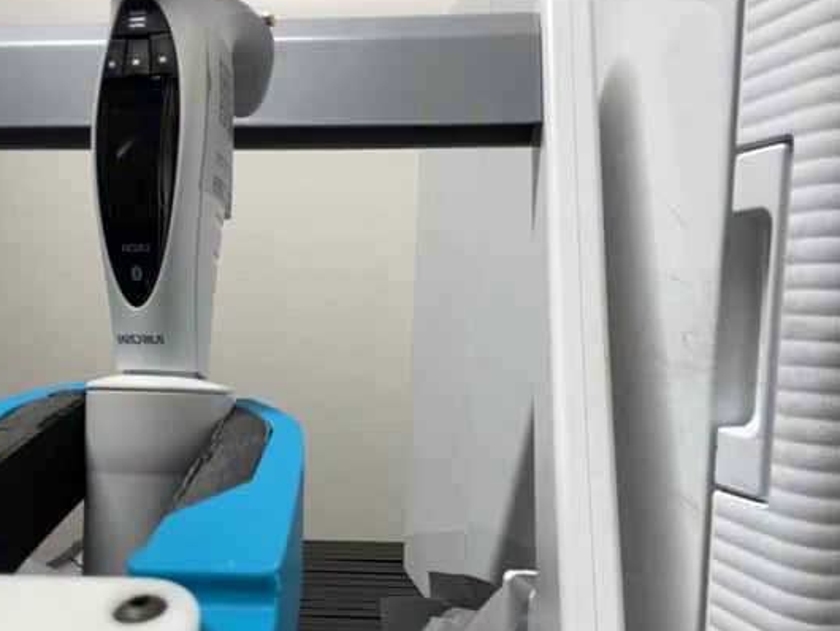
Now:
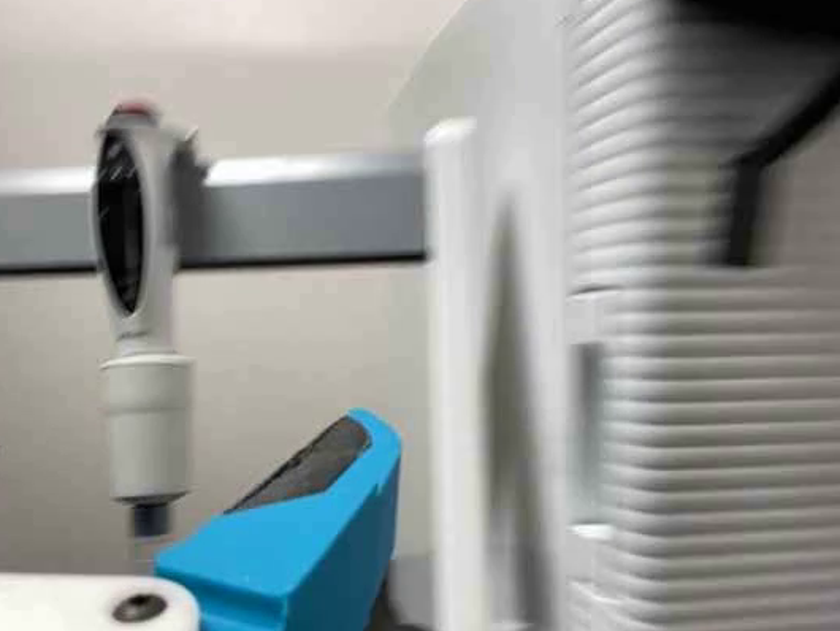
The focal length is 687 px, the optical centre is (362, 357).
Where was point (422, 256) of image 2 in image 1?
[534, 130]
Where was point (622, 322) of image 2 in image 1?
[810, 172]
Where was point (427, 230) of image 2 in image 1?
[542, 99]
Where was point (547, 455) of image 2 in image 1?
[674, 354]
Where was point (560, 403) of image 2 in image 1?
[699, 289]
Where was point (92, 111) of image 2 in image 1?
hidden
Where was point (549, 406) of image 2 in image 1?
[679, 297]
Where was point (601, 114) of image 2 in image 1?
out of view
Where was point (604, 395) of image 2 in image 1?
[777, 263]
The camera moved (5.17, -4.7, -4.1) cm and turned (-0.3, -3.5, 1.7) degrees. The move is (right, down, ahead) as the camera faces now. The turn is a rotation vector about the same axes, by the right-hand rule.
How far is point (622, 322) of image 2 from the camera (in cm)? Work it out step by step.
Match in image 1: (810, 172)
Lens distortion: too large to triangulate
Estimated depth ≈ 23.5 cm
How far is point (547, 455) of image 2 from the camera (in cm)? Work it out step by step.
Match in image 1: (674, 354)
Lens distortion: small
Corrected for the turn = (674, 354) rotated by (0.3, 3.5, -1.7) degrees = (726, 340)
Shift in x = 726 − 547 = 179 px
Pixels from centre = 726 − 362 = 364 px
Depth = (focal length × move right − pixels from centre × move ahead) / shift = (687 × 5.17 − 364 × (-4.1)) / 179 = (3551.79 − (-1492.4)) / 179 = 5044.19 / 179 = 28.2 cm
